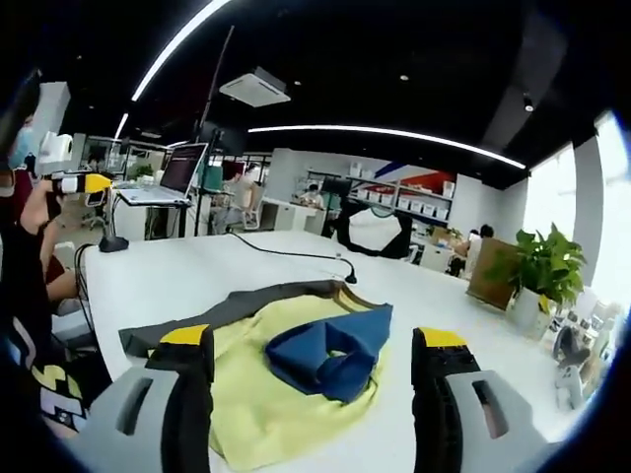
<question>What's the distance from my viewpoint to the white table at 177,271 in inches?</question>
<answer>About 15.8 inches</answer>
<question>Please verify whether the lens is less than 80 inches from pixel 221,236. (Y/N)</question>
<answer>Y</answer>
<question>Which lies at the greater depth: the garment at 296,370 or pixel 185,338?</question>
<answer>The garment at 296,370</answer>
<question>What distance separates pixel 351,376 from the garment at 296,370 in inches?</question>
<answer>About 2.7 inches</answer>
